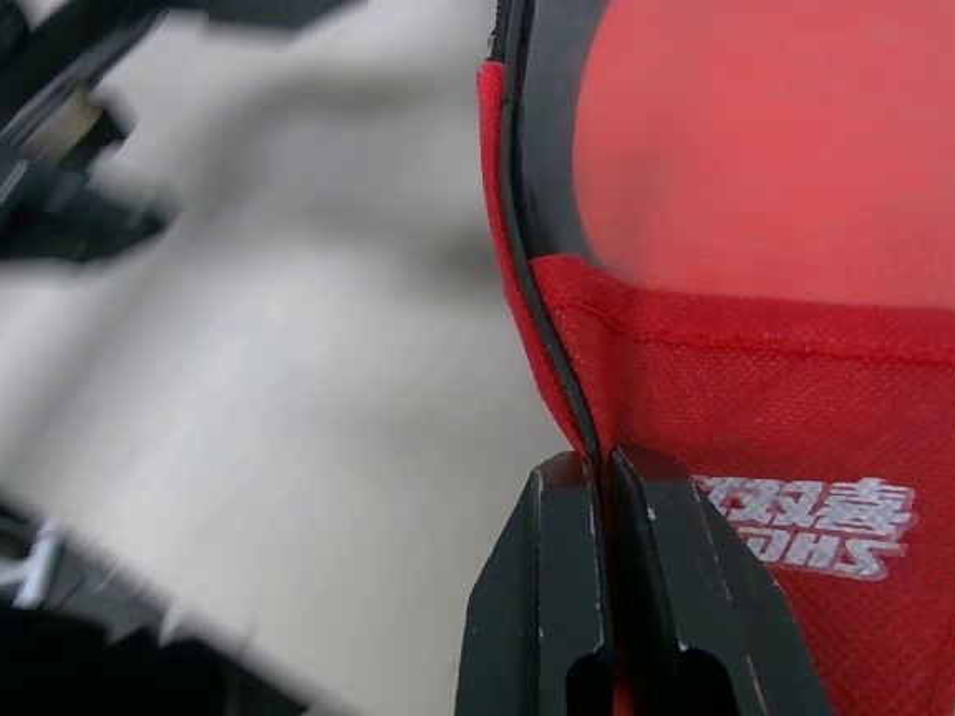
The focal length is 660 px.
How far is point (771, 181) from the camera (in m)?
0.12
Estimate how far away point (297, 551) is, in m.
0.18
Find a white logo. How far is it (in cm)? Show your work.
Pixel: (809, 526)
Edges: (805, 480), (805, 568)
Apparent span = 568 − 480 = 88 px
Actual span ≈ 1.3 cm
Distance = focal length × actual span ÷ apparent span = 660 × 1.3 ÷ 88 = 9.8 cm
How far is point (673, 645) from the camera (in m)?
0.06
